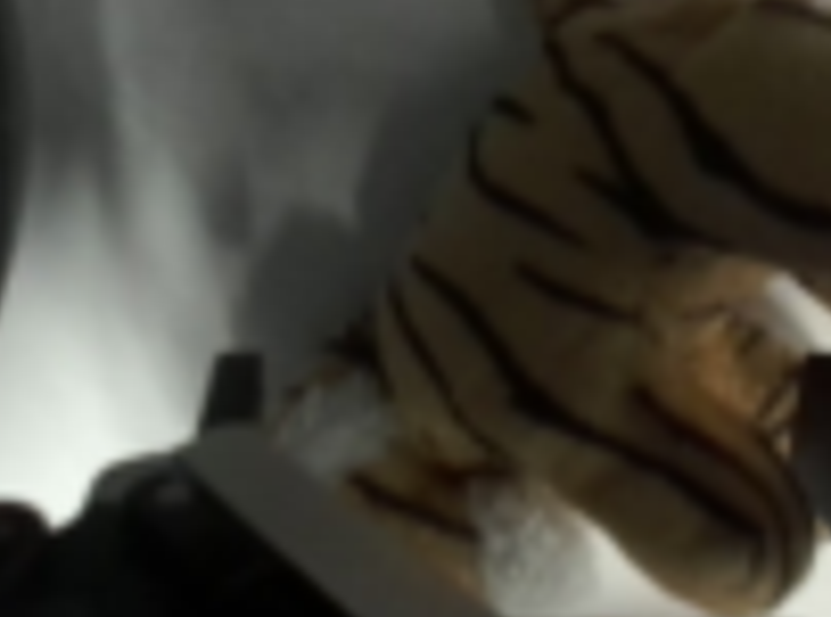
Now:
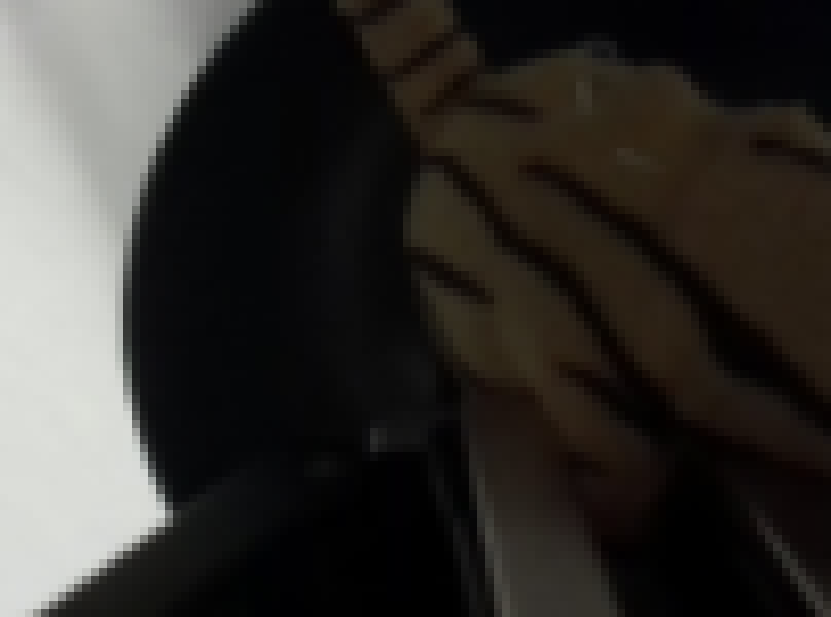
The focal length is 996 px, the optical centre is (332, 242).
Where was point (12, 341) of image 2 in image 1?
out of view
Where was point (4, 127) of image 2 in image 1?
out of view
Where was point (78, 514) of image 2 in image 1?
out of view
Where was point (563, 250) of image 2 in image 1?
on the gripper
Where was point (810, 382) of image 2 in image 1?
on the gripper
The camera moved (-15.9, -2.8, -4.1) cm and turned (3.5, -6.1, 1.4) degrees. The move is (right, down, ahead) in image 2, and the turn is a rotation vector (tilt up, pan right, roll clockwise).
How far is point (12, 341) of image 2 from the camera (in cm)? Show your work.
In image 1: out of view, so can't triangulate
Estimated depth ≈ 25.6 cm
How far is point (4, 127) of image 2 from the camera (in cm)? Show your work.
In image 1: out of view, so can't triangulate
Estimated depth ≈ 24.1 cm
